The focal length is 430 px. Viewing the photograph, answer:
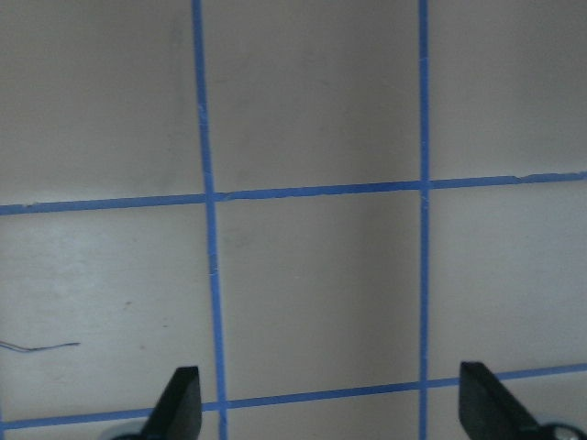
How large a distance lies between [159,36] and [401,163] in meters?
0.287

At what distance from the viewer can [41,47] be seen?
16.65 inches

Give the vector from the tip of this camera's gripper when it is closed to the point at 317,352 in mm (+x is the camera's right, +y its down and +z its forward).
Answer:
(14, 96, 333)

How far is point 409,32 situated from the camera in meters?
0.455

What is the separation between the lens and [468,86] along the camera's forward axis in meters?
0.469

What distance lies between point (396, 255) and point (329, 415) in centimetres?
20.7

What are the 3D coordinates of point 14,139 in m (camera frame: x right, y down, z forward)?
(-0.286, -0.082, 0.432)

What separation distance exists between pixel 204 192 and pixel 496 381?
37.3cm

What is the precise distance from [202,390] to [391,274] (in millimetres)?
253

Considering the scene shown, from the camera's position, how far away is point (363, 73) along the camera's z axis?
1.497ft

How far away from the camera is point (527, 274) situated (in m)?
0.505

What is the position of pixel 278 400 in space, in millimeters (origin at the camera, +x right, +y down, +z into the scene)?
(-20, 210, 496)

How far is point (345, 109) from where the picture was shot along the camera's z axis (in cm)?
45.9

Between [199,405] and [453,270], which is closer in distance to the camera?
[199,405]

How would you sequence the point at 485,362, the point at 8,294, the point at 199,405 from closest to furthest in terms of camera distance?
the point at 199,405 < the point at 8,294 < the point at 485,362

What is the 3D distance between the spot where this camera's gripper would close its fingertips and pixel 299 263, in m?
0.317

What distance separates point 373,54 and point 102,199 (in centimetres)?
32.5

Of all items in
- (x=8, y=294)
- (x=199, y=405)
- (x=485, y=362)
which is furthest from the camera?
(x=485, y=362)

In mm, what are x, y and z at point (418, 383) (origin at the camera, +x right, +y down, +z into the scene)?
(148, 196, 510)

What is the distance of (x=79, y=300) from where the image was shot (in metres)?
0.459

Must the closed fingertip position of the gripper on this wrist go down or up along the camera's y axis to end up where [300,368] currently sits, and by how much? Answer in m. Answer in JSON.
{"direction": "down", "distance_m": 0.114}

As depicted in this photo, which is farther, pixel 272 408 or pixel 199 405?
pixel 272 408

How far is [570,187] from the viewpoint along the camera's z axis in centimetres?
49.6

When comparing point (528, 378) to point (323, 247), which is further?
point (528, 378)

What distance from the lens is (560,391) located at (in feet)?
1.743

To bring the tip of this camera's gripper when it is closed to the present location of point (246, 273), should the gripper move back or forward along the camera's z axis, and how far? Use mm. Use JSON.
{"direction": "forward", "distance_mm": 313}

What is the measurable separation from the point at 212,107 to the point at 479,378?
384mm
